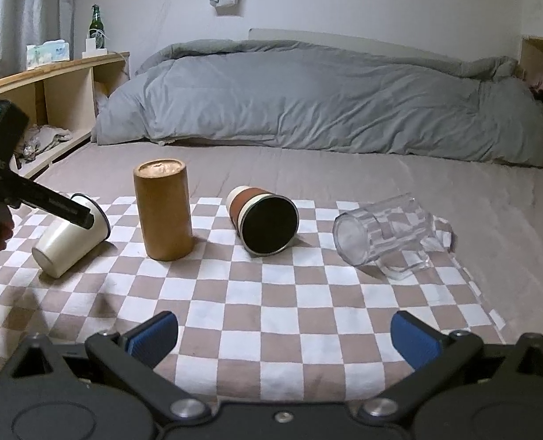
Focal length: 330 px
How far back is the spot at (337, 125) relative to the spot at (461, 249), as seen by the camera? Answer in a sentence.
The distance from the camera to the spot at (337, 125) exceeds that to the spot at (461, 249) by 48.1 centimetres.
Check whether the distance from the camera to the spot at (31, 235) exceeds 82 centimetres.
No.
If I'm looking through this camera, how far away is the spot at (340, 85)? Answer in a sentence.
The spot at (340, 85) appears at a camera distance of 112.9 centimetres.
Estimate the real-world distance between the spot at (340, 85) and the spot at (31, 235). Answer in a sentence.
The 3D distance between the spot at (340, 85) and the spot at (31, 235) comes to 107.7 centimetres.
